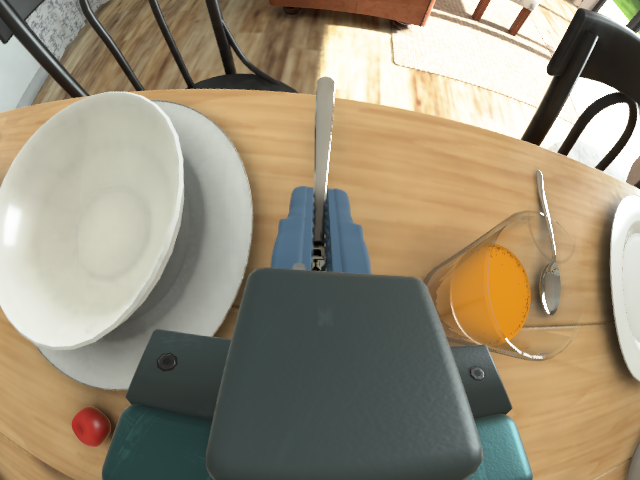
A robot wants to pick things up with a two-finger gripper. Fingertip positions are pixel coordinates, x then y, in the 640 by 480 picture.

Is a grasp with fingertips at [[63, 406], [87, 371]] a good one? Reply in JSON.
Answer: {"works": false, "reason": "misses"}

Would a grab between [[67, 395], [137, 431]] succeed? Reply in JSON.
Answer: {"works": true}

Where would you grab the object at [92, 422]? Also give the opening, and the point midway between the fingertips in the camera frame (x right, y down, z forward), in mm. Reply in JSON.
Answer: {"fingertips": [[84, 392], [116, 452]], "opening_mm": 51, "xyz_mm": [-163, 136, 158]}

